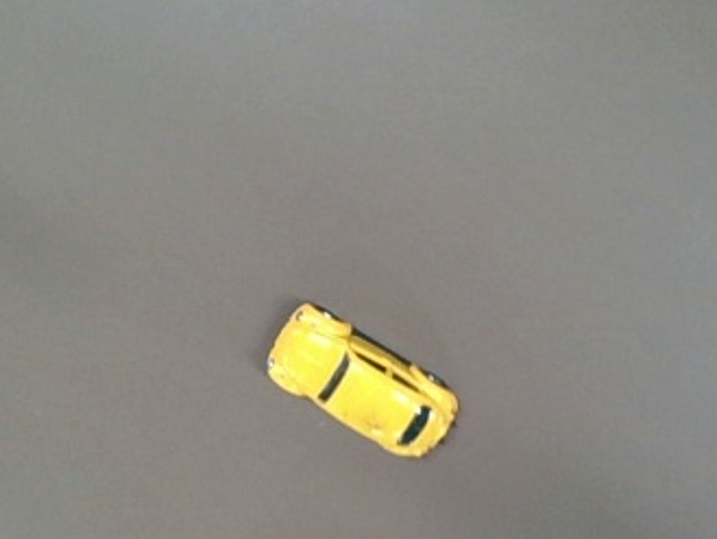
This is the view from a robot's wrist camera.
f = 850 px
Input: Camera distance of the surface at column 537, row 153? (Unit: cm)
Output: Around 45.0 cm
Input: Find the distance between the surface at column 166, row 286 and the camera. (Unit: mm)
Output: Around 473 mm
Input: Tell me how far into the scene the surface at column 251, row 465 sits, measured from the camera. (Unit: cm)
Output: Around 48.3 cm
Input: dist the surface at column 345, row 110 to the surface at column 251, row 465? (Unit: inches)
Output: Around 8.1 in
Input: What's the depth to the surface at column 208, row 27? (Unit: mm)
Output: Around 454 mm
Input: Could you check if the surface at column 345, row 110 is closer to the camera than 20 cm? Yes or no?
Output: No
